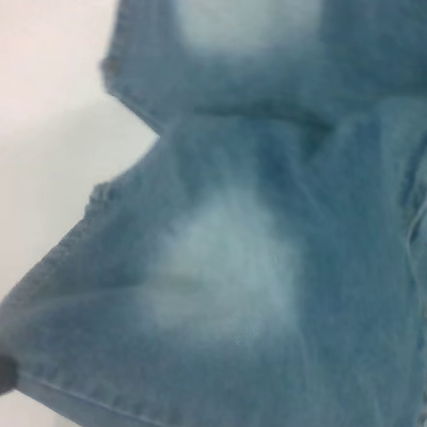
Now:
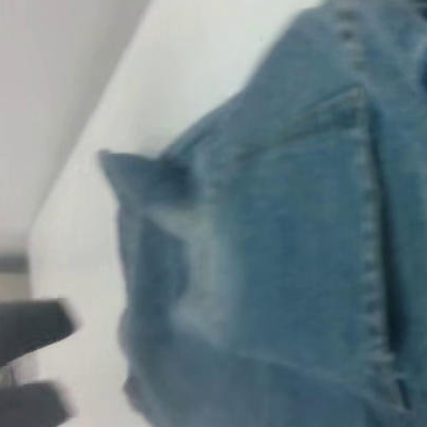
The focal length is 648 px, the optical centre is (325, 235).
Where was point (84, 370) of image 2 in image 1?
[54, 88]
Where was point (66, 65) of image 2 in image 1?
out of view
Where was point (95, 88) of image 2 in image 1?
out of view
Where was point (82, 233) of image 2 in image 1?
out of view
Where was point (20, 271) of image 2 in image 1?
out of view
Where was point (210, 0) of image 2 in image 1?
out of view
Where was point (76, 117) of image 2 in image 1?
out of view
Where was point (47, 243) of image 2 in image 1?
out of view
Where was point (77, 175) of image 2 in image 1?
out of view
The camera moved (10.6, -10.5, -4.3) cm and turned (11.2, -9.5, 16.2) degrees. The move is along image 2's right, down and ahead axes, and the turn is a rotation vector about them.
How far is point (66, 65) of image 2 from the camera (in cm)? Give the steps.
Match in image 1: out of view, so can't triangulate
Depth by eye ≈ 63.6 cm
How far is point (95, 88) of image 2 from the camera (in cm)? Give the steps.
Match in image 1: out of view, so can't triangulate
Depth by eye ≈ 67.9 cm
